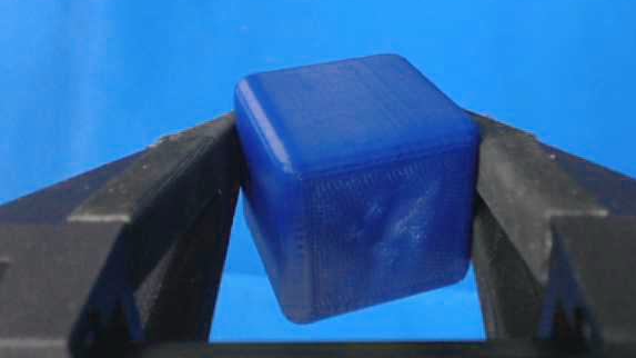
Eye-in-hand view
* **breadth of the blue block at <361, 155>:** 0.046 m
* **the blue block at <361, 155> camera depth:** 0.124 m
